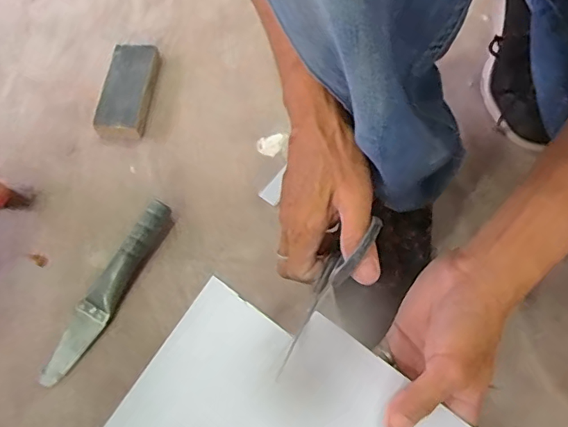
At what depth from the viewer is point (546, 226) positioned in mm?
304

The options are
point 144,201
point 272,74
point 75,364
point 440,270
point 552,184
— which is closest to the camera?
point 552,184

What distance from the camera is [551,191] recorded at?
305mm

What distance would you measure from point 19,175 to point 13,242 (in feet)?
0.27

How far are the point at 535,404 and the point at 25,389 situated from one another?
478mm

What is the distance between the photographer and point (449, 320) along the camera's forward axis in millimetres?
311

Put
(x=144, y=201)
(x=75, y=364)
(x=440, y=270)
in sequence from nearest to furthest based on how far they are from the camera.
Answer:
1. (x=440, y=270)
2. (x=75, y=364)
3. (x=144, y=201)

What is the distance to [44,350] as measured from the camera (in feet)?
1.61

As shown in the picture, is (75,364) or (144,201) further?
(144,201)

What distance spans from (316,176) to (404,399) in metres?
0.16

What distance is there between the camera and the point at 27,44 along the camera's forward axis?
25.89 inches

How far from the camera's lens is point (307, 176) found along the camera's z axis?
0.35 m

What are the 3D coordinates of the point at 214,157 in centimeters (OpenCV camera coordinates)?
(-8.0, -6.5, 57.1)

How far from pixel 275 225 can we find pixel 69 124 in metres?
0.28

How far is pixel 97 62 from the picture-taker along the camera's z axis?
634 mm

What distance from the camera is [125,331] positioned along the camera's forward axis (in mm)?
497

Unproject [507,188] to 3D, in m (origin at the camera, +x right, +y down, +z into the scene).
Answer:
(0.241, -0.027, 0.532)

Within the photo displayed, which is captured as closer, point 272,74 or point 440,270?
point 440,270

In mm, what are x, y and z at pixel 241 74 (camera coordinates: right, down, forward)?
(-54, -175, 618)

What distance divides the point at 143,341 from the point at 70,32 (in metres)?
0.43

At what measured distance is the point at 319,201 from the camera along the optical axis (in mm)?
349

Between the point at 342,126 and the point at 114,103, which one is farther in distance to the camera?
the point at 114,103

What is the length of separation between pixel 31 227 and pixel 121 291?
13.6cm
